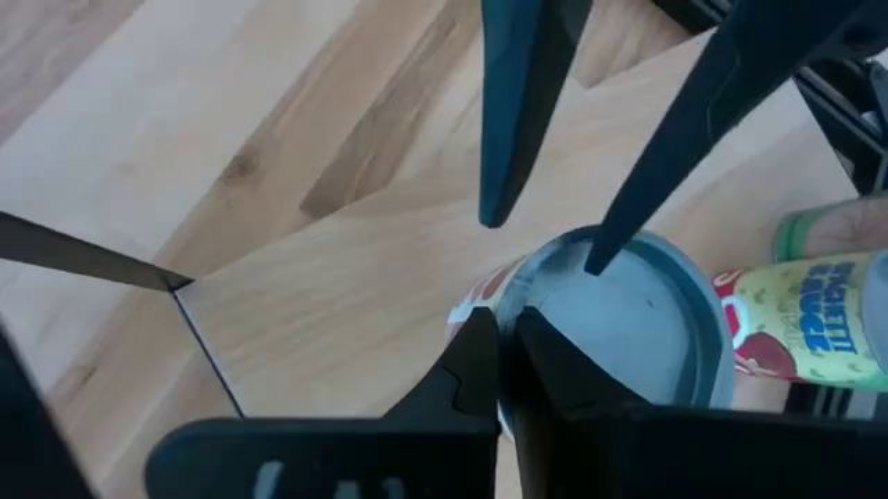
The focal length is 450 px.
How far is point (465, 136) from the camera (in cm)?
28.1
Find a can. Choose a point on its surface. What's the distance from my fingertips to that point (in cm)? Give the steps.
Where the fingertips would meet: at (494, 327), depth: about 10.9 cm
Can: at (802, 305), depth: about 20.2 cm
Forward = object depth - fingertip depth = 20.2 - 10.9 = 9.3 cm
Right of the fingertips: about 15.0 cm
Down from the fingertips: about 0.6 cm
Straight-line distance = sqrt(forward^2 + right^2 + down^2) = sqrt(9.3^2 + 15.0^2 + 0.6^2) = 17.7 cm
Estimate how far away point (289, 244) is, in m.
0.20
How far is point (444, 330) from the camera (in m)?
0.21
